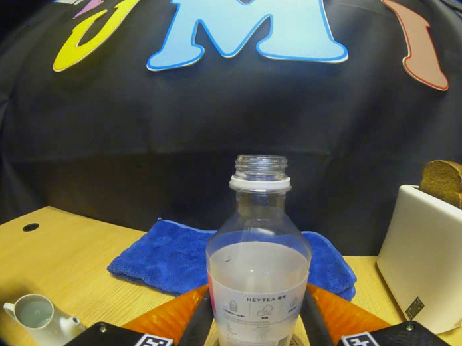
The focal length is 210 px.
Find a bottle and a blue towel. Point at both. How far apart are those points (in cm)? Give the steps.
Bottle: pixel (257, 247), depth ≈ 9.6 cm
Blue towel: pixel (163, 262), depth ≈ 26.6 cm
Offset across the image ≈ 15.2 cm
Depth offset = 26.6 - 9.6 = 17.0 cm
Straight-line distance = sqrt(offset across the image^2 + depth offset^2) = sqrt(15.2^2 + 17.0^2) = 22.8 cm
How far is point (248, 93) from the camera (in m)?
0.29
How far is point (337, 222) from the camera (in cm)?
34.1
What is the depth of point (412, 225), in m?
0.21
